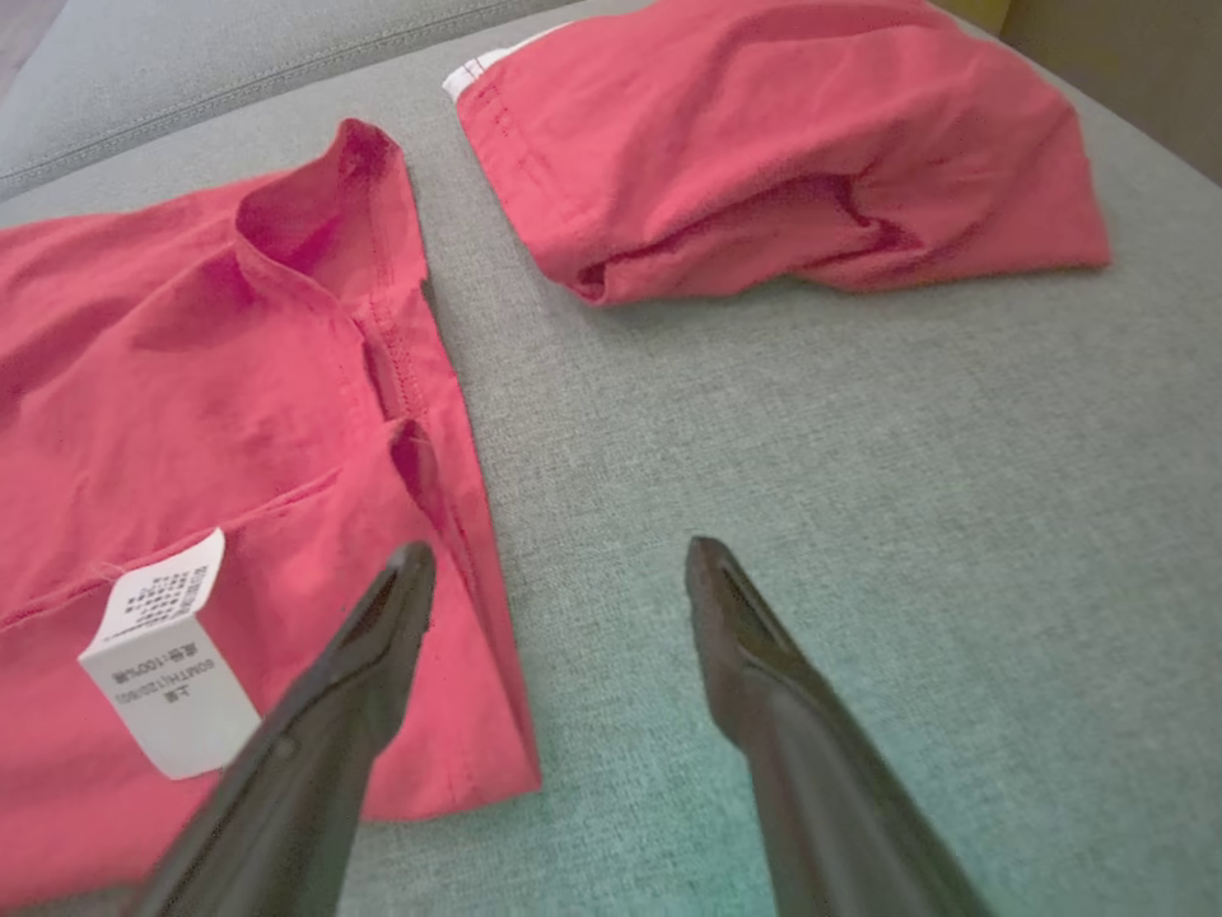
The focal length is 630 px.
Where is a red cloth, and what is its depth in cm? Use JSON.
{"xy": [727, 144], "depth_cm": 16.3}
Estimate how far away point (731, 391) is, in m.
0.166
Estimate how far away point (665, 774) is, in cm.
12.6
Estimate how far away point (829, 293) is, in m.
0.178
